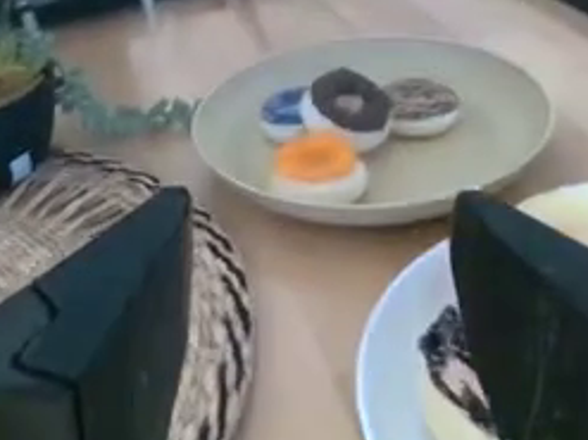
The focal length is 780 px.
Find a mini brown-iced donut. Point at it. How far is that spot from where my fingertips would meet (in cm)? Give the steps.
Where the fingertips would meet: pixel (326, 242), depth ≈ 10.9 cm
Mini brown-iced donut: pixel (346, 105), depth ≈ 42.7 cm
Forward = object depth − fingertip depth = 42.7 − 10.9 = 31.8 cm
Right of the fingertips ≈ 4.2 cm
Down from the fingertips ≈ -2.1 cm
Total distance = √(forward² + right² + down²) = √(31.8² + 4.2² + (-2.1)²) = 32.1 cm
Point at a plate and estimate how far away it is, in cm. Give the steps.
Position in the image: (427, 170)
Edges: (191, 132), (551, 132)
Apparent size = 551 − 191 = 360 px
Actual size ≈ 19.1 cm
Depth = focal length × actual size ÷ apparent size = 780 × 19.1 ÷ 360 = 41.4 cm
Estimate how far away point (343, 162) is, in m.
0.391
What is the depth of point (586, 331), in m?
0.072
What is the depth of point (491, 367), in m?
0.094
